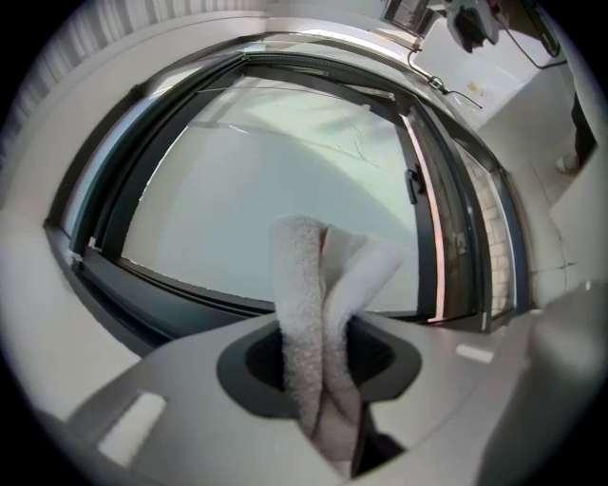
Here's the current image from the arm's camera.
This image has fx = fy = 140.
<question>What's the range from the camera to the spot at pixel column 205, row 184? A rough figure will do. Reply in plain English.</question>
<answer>9in.</answer>
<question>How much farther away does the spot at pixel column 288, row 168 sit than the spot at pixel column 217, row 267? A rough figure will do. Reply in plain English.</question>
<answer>Roughly 3in farther from the camera.</answer>
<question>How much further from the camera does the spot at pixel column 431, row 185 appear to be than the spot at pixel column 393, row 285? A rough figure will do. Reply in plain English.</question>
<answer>Looks like 2in.</answer>
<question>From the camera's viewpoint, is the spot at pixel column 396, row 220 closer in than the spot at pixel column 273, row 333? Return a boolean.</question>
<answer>false</answer>
